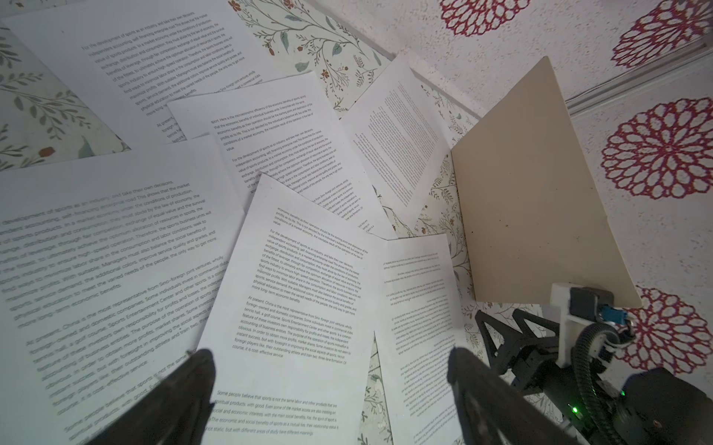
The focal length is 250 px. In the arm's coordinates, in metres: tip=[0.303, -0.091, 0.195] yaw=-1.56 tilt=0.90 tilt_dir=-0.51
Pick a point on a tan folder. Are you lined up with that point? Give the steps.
Tan folder: pixel (538, 234)
Where the gripper would land if lowered straight down: (233, 323)
Offset right in the image ≈ 0.387 m
Offset up in the image ≈ 0.103 m
Image right, in the arm's axes = (cos(yaw), sin(yaw)) = (cos(-1.56), sin(-1.56)) = (0.011, -1.000)
Image up, in the arm's axes = (-sin(yaw), cos(yaw)) = (1.000, 0.011)
Move = offset right * image right + offset up * image up = 0.387 * (0.011, -1.000) + 0.103 * (1.000, 0.011) = (0.107, -0.386) m
Target = tip + move = (0.303, -0.091) + (0.107, -0.386) = (0.410, -0.477) m
Length of the move = sqrt(0.107^2 + (-0.386)^2) = 0.401 m
Lined up (within 0.02 m)? 0.401 >= 0.02, so no
